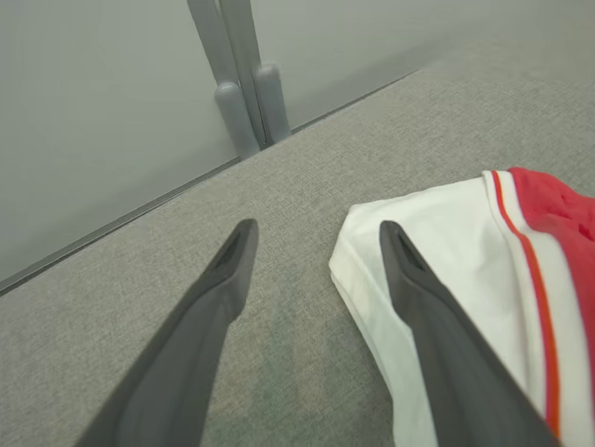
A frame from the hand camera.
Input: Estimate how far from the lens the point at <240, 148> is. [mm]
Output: Maybe 521 mm.
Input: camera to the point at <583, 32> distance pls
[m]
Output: Depth: 0.296 m.
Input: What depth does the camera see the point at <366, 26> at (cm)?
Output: I'd say 45.4 cm.
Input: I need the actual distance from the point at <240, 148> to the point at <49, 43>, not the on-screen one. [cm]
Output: Somewhere around 28.2 cm.
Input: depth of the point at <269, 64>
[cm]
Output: 42.8 cm.
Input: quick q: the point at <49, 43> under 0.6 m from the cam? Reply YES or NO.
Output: YES
